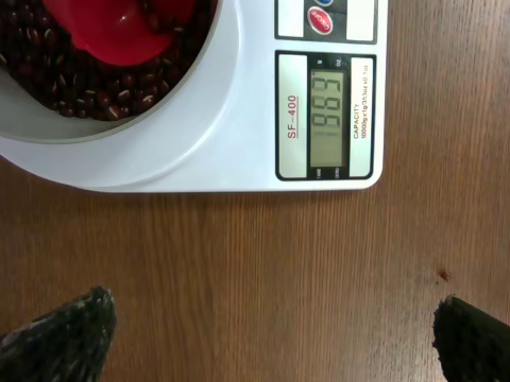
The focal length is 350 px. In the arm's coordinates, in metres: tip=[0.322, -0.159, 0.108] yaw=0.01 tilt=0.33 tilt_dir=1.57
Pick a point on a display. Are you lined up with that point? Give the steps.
Display: pixel (326, 117)
Spot straight below the gripper: (278, 223)
Gap right in the picture ≈ 0.026 m
Gap up in the picture ≈ 0.063 m
Picture right, in the arm's axes = (cos(yaw), sin(yaw)) = (cos(0.01), sin(0.01)) = (1.000, 0.010)
Picture up, in the arm's axes = (-sin(yaw), cos(yaw)) = (-0.010, 1.000)
Move = gap right × picture right + gap up × picture up = 0.026 × (1.000, 0.010) + 0.063 × (-0.010, 1.000) = (0.025, 0.063) m
Target = tip + move = (0.322, -0.159) + (0.025, 0.063) = (0.347, -0.096) m
Length of the move = √(0.025² + 0.063²) = 0.068 m
Lined up (within 0.02 m)? 0.068 ≥ 0.02, so no
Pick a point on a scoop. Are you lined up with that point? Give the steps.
Scoop: pixel (114, 47)
Spot straight below the gripper: (278, 223)
Gap right in the picture ≈ -0.065 m
Gap up in the picture ≈ 0.085 m
Picture right, in the arm's axes = (cos(yaw), sin(yaw)) = (cos(0.01), sin(0.01)) = (1.000, 0.010)
Picture up, in the arm's axes = (-sin(yaw), cos(yaw)) = (-0.010, 1.000)
Move = gap right × picture right + gap up × picture up = -0.065 × (1.000, 0.010) + 0.085 × (-0.010, 1.000) = (-0.066, 0.084) m
Target = tip + move = (0.322, -0.159) + (-0.066, 0.084) = (0.256, -0.075) m
Length of the move = √((-0.066)² + 0.084²) = 0.107 m
Lined up (within 0.02 m)? 0.107 ≥ 0.02, so no
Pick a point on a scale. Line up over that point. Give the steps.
Scale: pixel (267, 122)
Spot straight below the gripper: (278, 223)
Gap right in the picture ≈ -0.006 m
Gap up in the picture ≈ 0.059 m
Picture right, in the arm's axes = (cos(yaw), sin(yaw)) = (cos(0.01), sin(0.01)) = (1.000, 0.010)
Picture up, in the arm's axes = (-sin(yaw), cos(yaw)) = (-0.010, 1.000)
Move = gap right × picture right + gap up × picture up = -0.006 × (1.000, 0.010) + 0.059 × (-0.010, 1.000) = (-0.007, 0.059) m
Target = tip + move = (0.322, -0.159) + (-0.007, 0.059) = (0.315, -0.100) m
Length of the move = √((-0.007)² + 0.059²) = 0.059 m
Lined up already (within 0.02 m)? 0.059 ≥ 0.02, so no
